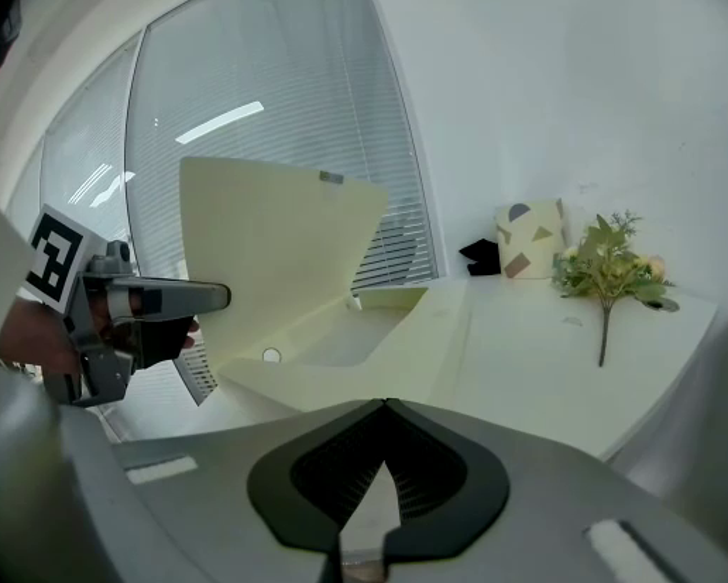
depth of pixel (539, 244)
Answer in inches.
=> By my estimate, pixel (539, 244) is 15.2 inches from the camera.
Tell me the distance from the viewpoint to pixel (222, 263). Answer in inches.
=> Measured from the camera, pixel (222, 263) is 7.0 inches away.
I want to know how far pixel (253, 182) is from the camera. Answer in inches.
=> Pixel (253, 182) sits 6.8 inches from the camera.
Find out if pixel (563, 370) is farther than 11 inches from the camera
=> Nope.
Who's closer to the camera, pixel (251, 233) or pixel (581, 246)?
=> Of pixel (251, 233) and pixel (581, 246), the lower depth value goes to pixel (251, 233).
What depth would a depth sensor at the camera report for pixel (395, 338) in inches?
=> By my estimate, pixel (395, 338) is 8.2 inches from the camera.
